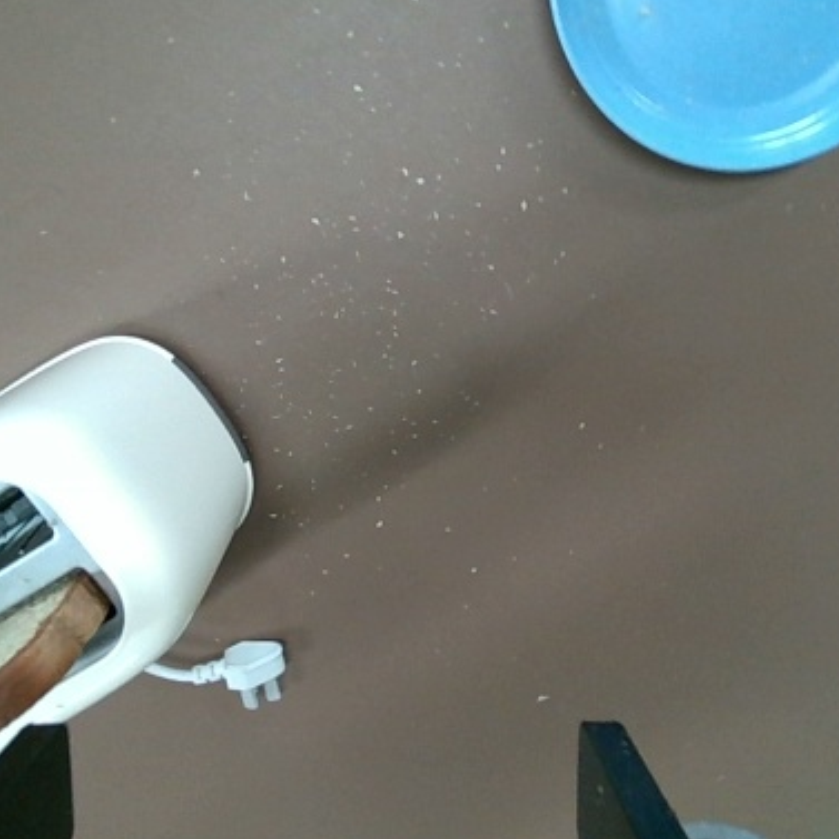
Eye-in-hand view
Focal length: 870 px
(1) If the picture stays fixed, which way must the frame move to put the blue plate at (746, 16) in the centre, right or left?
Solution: right
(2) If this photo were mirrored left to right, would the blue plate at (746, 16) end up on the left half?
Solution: yes
